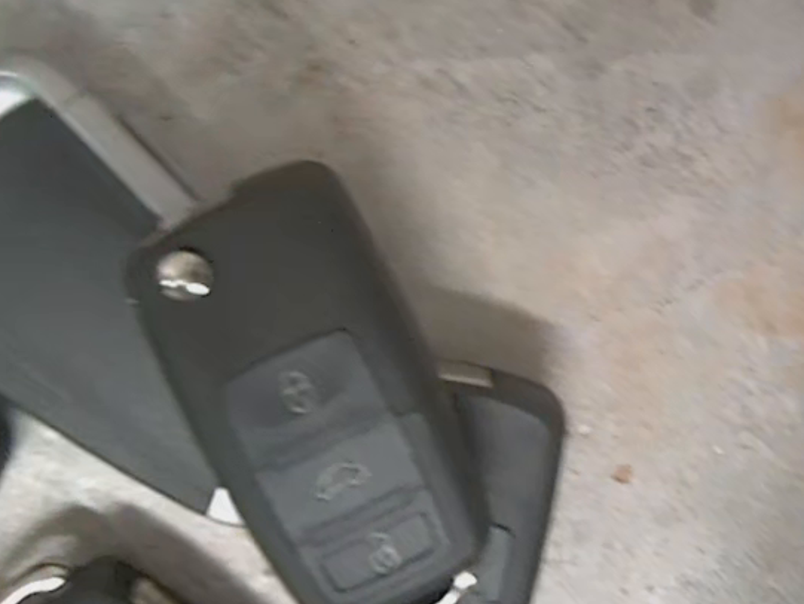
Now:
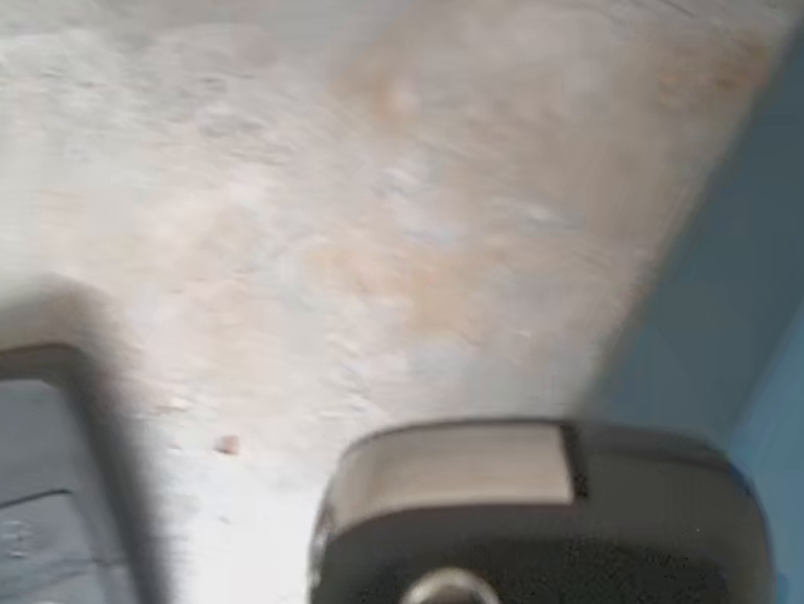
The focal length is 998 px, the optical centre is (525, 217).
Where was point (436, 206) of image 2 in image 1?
out of view
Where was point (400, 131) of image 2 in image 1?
out of view
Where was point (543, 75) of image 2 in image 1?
out of view
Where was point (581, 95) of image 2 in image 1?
out of view
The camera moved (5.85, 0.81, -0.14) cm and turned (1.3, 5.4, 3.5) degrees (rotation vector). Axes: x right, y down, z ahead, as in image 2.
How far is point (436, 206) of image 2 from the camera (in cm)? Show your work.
In image 1: out of view, so can't triangulate
Depth by eye ≈ 18.7 cm
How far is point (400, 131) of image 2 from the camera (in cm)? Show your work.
In image 1: out of view, so can't triangulate
Depth by eye ≈ 18.3 cm
